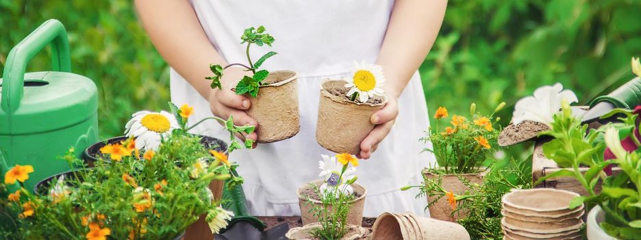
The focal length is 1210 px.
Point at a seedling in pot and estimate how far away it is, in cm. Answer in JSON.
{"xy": [253, 66], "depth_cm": 139.7}
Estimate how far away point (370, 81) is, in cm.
134.9
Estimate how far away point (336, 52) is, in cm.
160.9
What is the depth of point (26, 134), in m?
1.28
